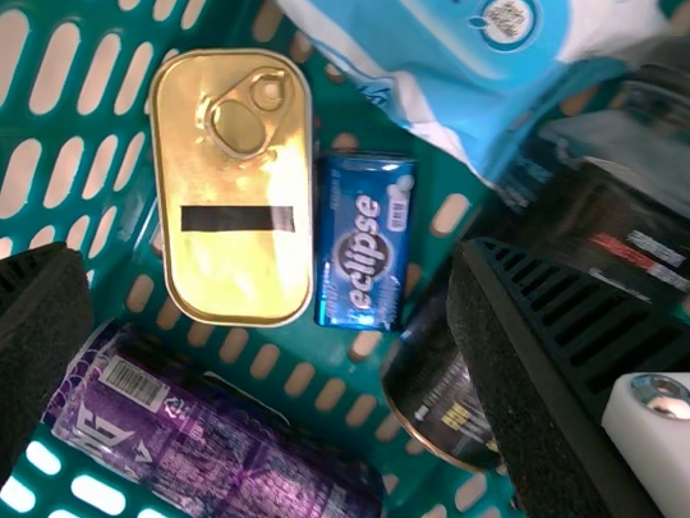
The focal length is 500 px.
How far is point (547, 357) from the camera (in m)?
0.08
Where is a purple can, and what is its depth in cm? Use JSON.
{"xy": [169, 426], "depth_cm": 20.6}
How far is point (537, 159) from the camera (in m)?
0.17
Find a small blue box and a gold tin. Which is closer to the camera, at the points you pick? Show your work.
Small blue box: pixel (364, 189), depth ≈ 19.9 cm
Gold tin: pixel (231, 117), depth ≈ 17.3 cm
Depths: 17.3 < 19.9
Closer: gold tin
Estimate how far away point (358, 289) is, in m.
0.21
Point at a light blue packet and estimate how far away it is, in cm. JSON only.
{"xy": [475, 19], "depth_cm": 16.1}
